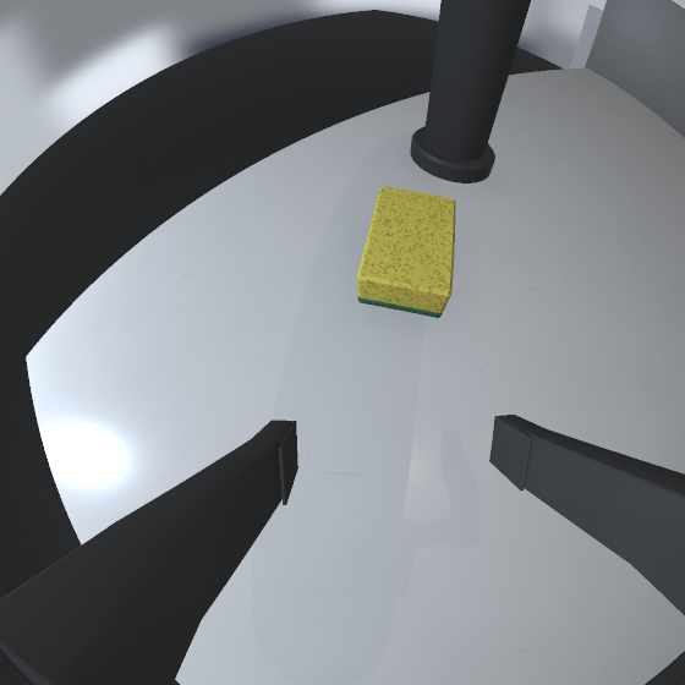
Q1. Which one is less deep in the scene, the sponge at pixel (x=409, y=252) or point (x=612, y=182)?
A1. The sponge at pixel (x=409, y=252)

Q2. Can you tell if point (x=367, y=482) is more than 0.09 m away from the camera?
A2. Yep

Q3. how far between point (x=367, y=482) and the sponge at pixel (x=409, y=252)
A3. 0.146 m

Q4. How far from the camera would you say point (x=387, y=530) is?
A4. 0.162 m

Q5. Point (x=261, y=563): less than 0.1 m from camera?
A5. Nope

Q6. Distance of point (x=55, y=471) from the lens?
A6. 0.177 m

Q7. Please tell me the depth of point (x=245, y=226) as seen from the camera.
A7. 0.255 m

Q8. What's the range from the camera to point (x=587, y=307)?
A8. 0.209 m

